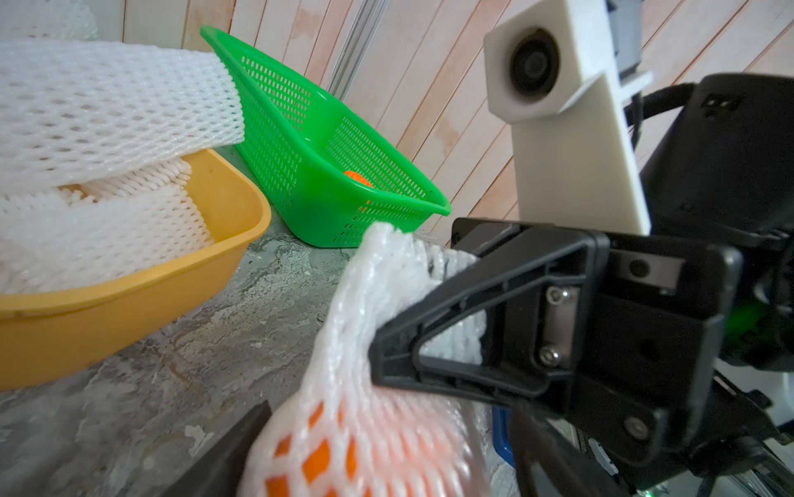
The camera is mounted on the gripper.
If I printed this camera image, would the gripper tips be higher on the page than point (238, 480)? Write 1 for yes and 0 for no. 1.
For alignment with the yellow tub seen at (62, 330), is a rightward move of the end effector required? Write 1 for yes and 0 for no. 0
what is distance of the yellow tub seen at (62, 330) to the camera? 97 mm.
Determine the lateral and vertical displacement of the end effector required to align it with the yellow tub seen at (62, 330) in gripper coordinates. Left 115 mm, up 22 mm.
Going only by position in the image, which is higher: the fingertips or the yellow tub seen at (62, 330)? The yellow tub seen at (62, 330).
